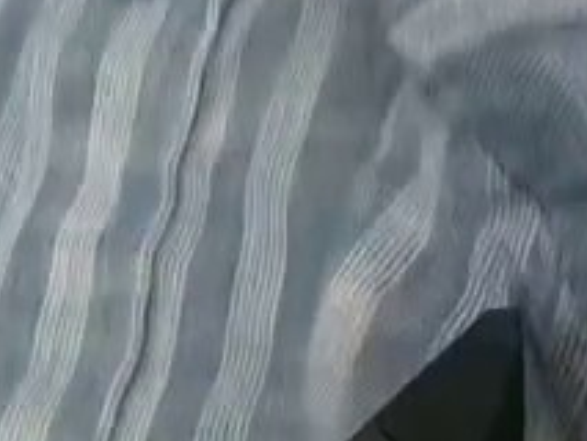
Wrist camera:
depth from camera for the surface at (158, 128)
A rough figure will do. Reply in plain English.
Along the camera's viewing axis, the surface at (158, 128) is 16 centimetres out.
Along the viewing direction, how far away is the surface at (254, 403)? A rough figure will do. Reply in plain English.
Measured from the camera, the surface at (254, 403) is 14 centimetres away.
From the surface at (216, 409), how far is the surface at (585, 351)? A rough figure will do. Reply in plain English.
The distance from the surface at (216, 409) to the surface at (585, 351) is 6 centimetres.
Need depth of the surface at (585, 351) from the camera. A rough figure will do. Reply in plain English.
The distance from the camera to the surface at (585, 351) is 12 centimetres.
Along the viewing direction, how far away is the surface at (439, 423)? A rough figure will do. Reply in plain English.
The surface at (439, 423) appears at a camera distance of 7 centimetres.
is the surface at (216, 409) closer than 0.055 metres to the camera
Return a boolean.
false
